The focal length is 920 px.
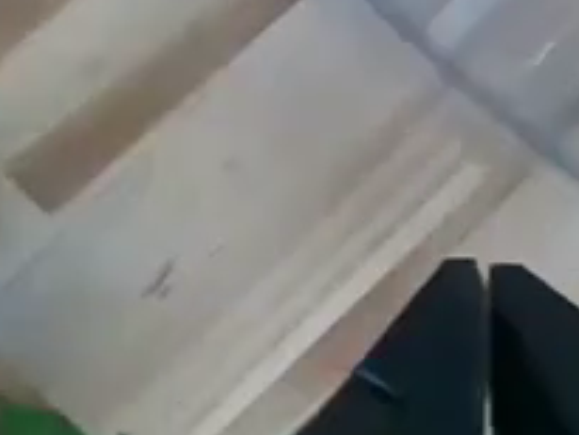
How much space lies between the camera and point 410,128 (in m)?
0.310

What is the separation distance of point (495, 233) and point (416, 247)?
0.030 meters

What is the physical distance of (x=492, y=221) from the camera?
0.321m

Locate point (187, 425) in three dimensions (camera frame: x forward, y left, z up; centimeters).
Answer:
(31.5, 3.2, -6.8)

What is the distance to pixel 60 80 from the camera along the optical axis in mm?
289

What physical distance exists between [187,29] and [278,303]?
0.095 m

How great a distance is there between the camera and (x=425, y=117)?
31.0 cm

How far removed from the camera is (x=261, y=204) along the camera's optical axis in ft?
1.003

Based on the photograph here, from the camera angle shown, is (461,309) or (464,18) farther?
(464,18)

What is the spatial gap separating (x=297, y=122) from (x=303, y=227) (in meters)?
0.035

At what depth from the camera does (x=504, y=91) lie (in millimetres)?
314

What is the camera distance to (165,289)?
1.002ft

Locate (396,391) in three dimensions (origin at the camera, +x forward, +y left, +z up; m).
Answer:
(0.072, -0.009, -0.014)

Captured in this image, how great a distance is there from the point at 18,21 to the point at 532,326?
0.234 meters

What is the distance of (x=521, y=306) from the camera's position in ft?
0.299

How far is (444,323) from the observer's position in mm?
87

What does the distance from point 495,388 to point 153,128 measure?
0.721ft

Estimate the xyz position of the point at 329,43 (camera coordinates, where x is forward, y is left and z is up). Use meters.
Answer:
(0.300, -0.014, 0.057)

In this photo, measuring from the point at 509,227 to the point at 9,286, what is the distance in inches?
6.56

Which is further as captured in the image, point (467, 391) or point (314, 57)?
point (314, 57)
